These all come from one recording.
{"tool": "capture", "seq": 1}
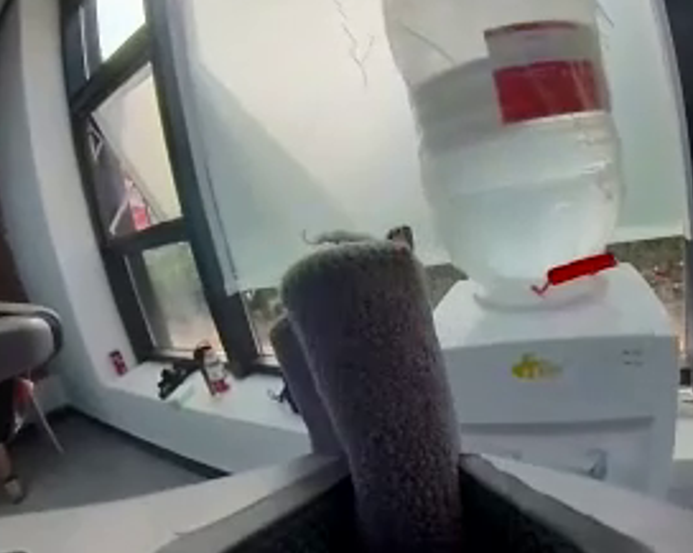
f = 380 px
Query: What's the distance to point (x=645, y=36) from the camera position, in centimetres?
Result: Maybe 66.1 centimeters.
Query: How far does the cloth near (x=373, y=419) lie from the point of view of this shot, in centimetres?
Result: I'd estimate 8.6 centimeters.
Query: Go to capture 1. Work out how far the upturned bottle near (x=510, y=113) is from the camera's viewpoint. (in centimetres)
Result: 35.1 centimeters from the camera.
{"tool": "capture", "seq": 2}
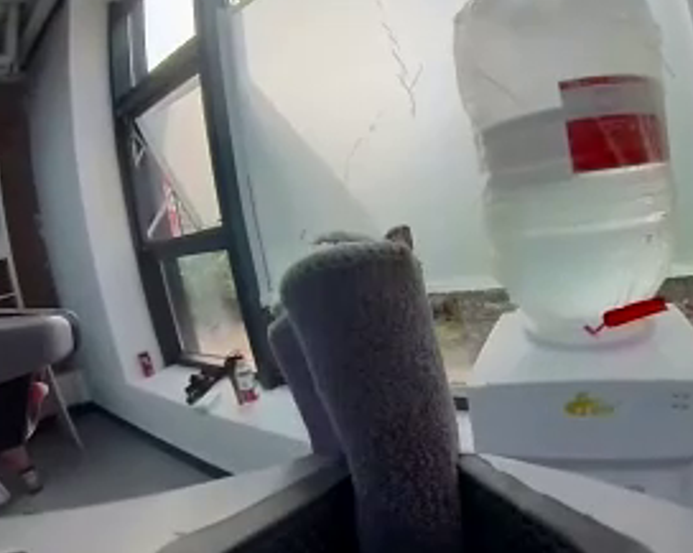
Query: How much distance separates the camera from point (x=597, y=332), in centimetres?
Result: I'd estimate 41.0 centimeters.
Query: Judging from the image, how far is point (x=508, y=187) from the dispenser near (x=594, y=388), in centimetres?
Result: Approximately 25.2 centimeters.
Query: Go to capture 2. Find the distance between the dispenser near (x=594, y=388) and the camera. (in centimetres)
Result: Its depth is about 35.9 centimeters.
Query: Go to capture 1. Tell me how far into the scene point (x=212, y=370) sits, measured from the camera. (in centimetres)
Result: Around 154.7 centimeters.
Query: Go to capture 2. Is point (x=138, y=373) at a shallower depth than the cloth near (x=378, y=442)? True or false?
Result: False
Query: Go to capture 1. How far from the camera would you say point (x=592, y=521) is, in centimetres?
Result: 5.9 centimeters or so.
